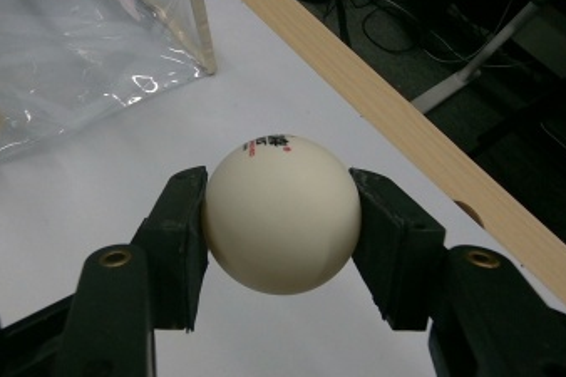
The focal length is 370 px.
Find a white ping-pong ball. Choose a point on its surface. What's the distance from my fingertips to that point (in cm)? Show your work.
Where the fingertips would meet: at (276, 196), depth ≈ 11.2 cm
White ping-pong ball: at (280, 213), depth ≈ 7.7 cm
Forward = object depth − fingertip depth = 7.7 − 11.2 = -3.5 cm
Right of the fingertips ≈ -0.2 cm
Down from the fingertips ≈ 0.2 cm
Total distance = √(forward² + right² + down²) = √((-3.5)² + (-0.2)² + 0.2²) = 3.5 cm
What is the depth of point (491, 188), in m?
0.40
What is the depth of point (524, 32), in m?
1.26
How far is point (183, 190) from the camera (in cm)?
8.8
